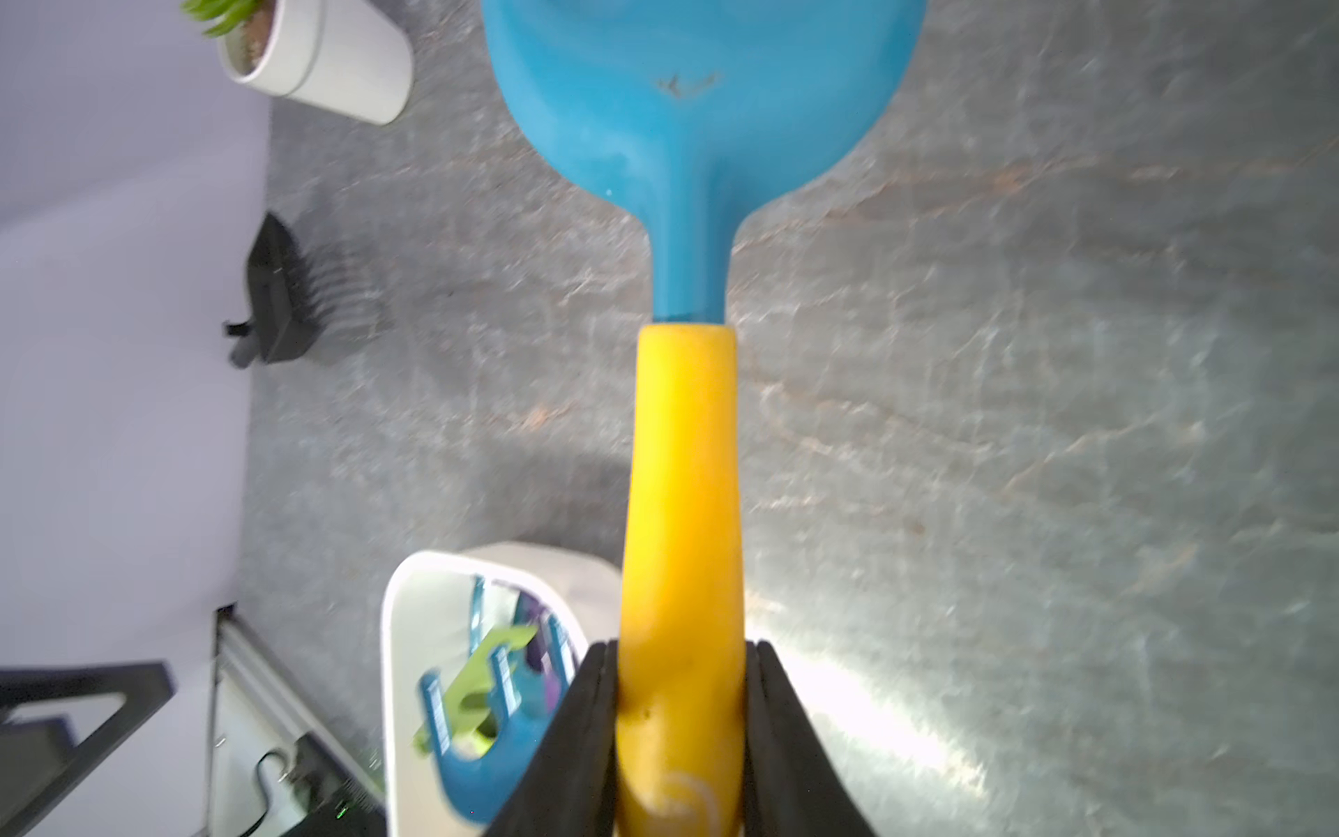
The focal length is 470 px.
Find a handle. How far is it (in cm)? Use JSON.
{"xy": [681, 635], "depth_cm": 6.4}
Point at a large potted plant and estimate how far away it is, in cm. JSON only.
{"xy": [328, 54], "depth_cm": 30.6}
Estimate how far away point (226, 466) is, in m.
0.520
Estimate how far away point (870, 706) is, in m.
0.217
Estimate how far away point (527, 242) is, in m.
0.309
